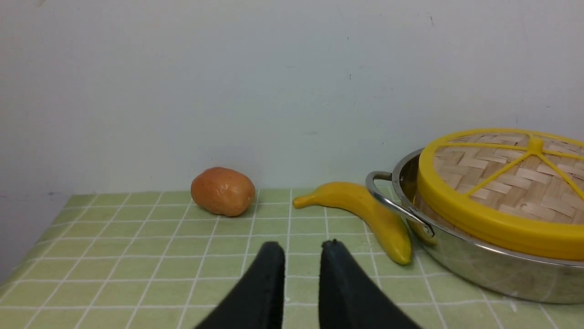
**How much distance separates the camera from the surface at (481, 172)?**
39.8 centimetres.

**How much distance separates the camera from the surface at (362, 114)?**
53.8 centimetres.

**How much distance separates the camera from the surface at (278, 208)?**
53.5 centimetres.

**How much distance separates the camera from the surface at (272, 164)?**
57.3 centimetres.

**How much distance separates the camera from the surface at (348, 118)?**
54.1 centimetres.

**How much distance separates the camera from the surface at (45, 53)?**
50.3 centimetres.

